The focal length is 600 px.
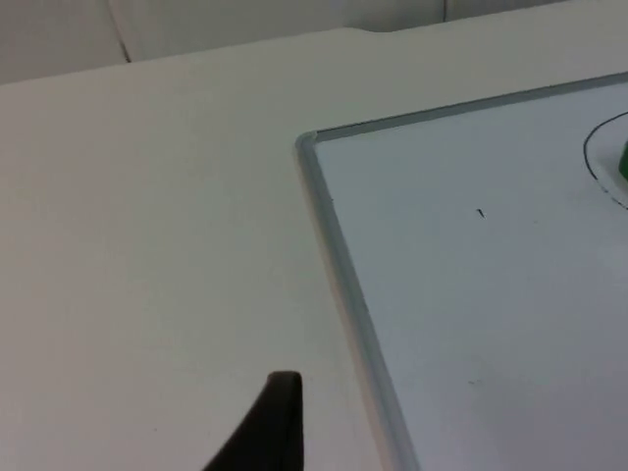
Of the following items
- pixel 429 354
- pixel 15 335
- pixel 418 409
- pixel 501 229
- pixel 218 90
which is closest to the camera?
pixel 418 409

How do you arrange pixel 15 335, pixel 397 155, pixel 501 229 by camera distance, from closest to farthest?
pixel 15 335
pixel 501 229
pixel 397 155

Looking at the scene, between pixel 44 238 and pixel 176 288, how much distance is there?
0.139m

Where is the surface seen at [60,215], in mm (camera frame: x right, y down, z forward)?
(-233, -28, 549)

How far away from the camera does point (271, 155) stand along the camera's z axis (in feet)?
1.933

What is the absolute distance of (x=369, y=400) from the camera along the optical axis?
1.343ft

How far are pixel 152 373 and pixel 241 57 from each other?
0.418m

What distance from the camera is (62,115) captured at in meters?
0.653

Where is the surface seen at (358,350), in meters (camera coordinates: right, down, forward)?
(0.029, 0.076, 0.435)

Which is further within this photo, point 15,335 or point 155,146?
point 155,146

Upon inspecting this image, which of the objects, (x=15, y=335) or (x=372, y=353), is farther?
(x=15, y=335)

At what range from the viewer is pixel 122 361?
442 millimetres

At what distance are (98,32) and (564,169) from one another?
51.8 cm

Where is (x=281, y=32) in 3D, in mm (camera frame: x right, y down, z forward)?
(-45, -261, 738)

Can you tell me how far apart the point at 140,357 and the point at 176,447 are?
3.10 inches

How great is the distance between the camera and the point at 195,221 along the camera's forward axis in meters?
0.535

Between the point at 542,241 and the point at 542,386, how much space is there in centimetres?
13.2

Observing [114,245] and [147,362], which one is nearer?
[147,362]

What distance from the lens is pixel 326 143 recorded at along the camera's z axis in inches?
23.34

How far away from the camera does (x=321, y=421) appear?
1.319 ft

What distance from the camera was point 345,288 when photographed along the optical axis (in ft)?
1.552

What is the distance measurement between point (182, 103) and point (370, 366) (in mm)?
379

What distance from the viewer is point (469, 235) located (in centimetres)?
50.1
